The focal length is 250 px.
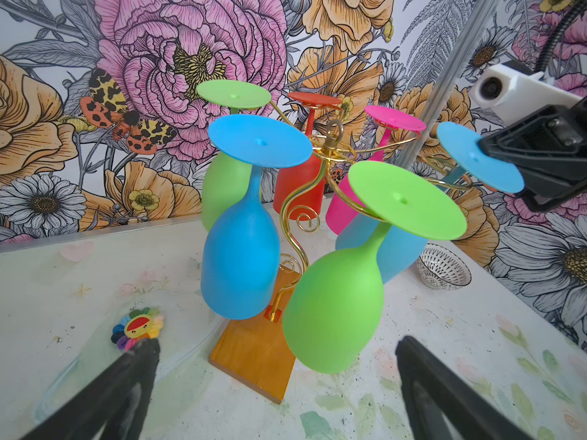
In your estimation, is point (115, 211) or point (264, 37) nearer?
point (264, 37)

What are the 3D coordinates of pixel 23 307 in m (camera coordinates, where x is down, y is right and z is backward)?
(0.128, -0.425, -0.366)

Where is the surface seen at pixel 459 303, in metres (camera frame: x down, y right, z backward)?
(0.176, 0.376, -0.598)

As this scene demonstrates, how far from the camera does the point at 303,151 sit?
0.17 meters

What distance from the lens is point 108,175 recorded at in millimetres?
471

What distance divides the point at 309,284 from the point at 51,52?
477mm

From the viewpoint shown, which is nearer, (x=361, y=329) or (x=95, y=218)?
(x=361, y=329)

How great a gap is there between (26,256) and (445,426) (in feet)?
2.08

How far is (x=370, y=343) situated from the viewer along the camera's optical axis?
470 mm

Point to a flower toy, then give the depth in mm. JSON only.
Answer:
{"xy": [138, 327], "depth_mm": 370}

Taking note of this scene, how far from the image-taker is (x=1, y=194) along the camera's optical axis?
1.315 feet

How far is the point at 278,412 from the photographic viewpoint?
0.36 m

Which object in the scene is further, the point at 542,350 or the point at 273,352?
the point at 542,350

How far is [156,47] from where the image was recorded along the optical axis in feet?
1.28

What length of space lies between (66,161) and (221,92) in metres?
0.39

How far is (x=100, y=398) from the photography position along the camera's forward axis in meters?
0.06

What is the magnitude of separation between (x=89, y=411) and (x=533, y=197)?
361mm

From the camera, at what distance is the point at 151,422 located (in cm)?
31.4
